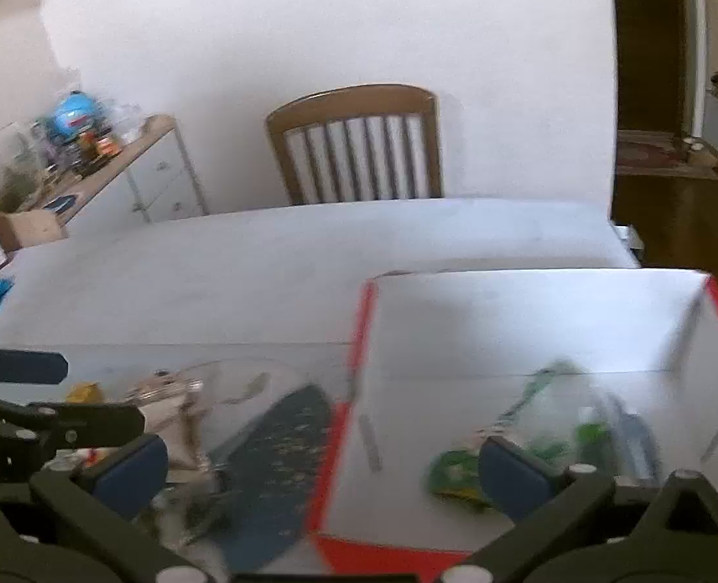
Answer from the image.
Where in the image do you see a red box, and how far from the camera (in cm)? If it isn't there, say unknown.
(551, 338), 38.0 cm
The point at (198, 227) is how far from the point at (443, 103)? (Unit: cm) Use a full sentence.
Measured in 3D, the distance from the point at (443, 103) to the point at (198, 227) is 81.5 cm.
